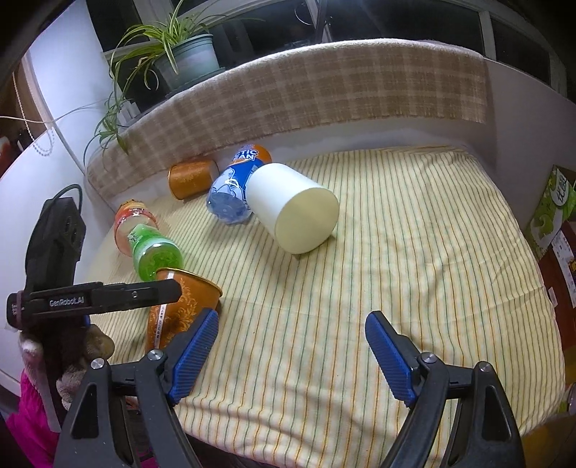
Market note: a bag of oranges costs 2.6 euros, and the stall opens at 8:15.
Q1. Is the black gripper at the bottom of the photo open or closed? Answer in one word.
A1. Open

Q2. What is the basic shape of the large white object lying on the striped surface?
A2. A cylinder

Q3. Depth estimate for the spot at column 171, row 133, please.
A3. 33.4 cm

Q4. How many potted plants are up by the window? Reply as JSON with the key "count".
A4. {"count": 1}

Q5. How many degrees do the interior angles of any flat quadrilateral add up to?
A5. 360 degrees

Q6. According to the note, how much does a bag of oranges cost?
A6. 2.6 euros

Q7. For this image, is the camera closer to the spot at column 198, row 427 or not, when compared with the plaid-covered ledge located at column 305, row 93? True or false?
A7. True

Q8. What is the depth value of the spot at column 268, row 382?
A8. 16.3 cm

